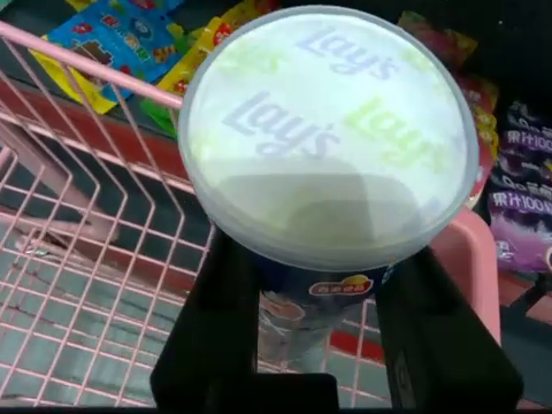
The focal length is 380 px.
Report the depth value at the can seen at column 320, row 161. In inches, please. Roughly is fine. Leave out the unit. 3
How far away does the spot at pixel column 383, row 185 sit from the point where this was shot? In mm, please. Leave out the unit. 72
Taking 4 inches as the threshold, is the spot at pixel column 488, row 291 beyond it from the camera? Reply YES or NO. YES
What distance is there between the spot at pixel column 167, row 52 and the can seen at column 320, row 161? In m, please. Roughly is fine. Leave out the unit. 0.43
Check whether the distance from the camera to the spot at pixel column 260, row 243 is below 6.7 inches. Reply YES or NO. YES
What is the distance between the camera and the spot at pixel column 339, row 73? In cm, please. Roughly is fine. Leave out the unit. 8
